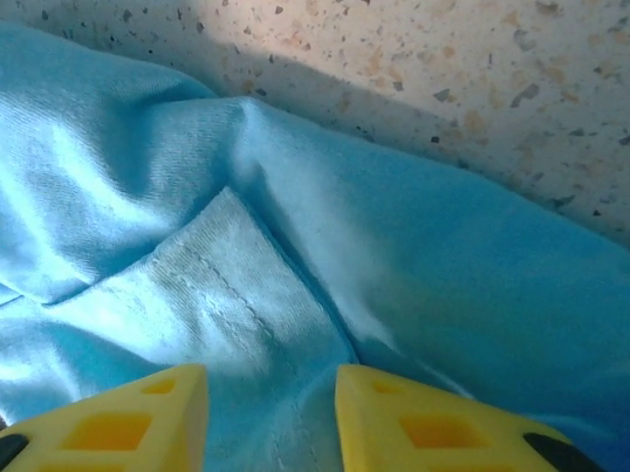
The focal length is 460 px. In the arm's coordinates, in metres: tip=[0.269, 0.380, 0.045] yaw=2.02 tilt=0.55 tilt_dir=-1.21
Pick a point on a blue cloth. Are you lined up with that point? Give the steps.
Blue cloth: pixel (104, 223)
Where the gripper would land: (295, 355)
Gap right in the picture ≈ -0.042 m
Gap up in the picture ≈ 0.027 m
Picture right, in the arm's axes = (cos(yaw), sin(yaw)) = (cos(2.02), sin(2.02)) = (-0.434, 0.901)
Picture up, in the arm's axes = (-sin(yaw), cos(yaw)) = (-0.901, -0.434)
Move = gap right × picture right + gap up × picture up = -0.042 × (-0.434, 0.901) + 0.027 × (-0.901, -0.434) = (-0.006, -0.050) m
New position = tip + move = (0.269, 0.380) + (-0.006, -0.050) = (0.263, 0.330) m
Distance to move = √((-0.006)² + (-0.050)²) = 0.050 m
Lined up (within 0.02 m)? 0.050 ≥ 0.02, so no
